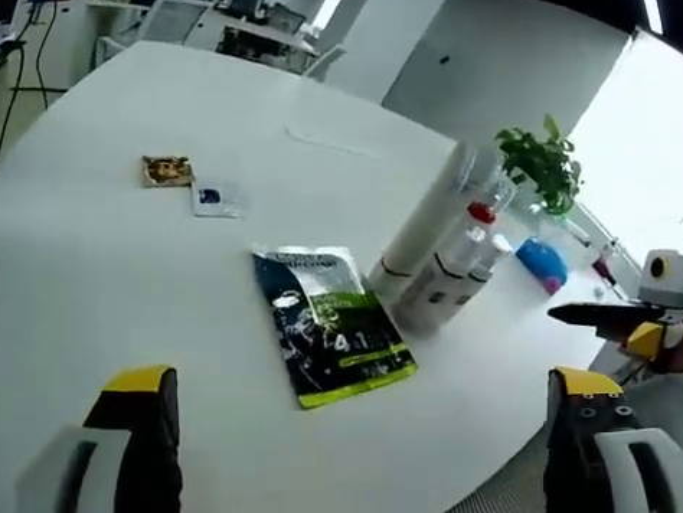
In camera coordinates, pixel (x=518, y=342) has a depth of 0.36 m.
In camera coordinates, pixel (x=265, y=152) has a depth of 0.43 m.
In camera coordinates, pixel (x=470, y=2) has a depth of 2.46 m.
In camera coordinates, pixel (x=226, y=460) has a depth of 0.15 m.
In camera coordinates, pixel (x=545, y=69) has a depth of 1.93 m.
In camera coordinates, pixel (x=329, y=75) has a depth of 2.55 m.
